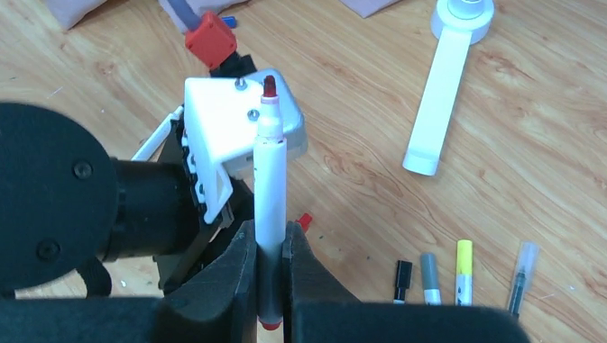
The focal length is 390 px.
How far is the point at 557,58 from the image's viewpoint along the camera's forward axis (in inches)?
15.83

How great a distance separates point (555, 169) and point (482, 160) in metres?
0.064

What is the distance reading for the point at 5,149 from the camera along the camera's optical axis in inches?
4.35

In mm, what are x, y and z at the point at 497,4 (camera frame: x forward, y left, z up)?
(430, -210, 181)

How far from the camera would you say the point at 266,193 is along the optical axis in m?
0.107

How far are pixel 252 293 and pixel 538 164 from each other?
0.367m

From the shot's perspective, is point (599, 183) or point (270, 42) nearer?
point (599, 183)

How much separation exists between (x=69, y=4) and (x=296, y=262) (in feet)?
1.612

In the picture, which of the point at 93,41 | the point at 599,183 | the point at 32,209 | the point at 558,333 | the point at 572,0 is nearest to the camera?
the point at 32,209

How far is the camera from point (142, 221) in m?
0.197

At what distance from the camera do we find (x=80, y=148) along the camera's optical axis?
0.123 metres

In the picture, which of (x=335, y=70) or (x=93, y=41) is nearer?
(x=335, y=70)

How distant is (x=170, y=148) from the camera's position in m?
0.232

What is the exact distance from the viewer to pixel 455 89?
0.376m

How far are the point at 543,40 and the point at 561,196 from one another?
16.9 centimetres

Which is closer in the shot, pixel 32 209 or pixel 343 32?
pixel 32 209

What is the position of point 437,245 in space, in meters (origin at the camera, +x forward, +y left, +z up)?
(0.347, -0.119, -0.066)

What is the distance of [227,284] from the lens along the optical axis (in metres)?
0.084

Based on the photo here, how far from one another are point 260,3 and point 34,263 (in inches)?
16.30

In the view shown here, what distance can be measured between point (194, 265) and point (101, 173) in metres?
0.110

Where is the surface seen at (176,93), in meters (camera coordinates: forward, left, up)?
(0.425, 0.141, 0.087)

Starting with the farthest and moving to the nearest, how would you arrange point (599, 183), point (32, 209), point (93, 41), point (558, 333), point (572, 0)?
point (93, 41)
point (572, 0)
point (599, 183)
point (558, 333)
point (32, 209)

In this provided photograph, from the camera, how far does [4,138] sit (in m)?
0.110
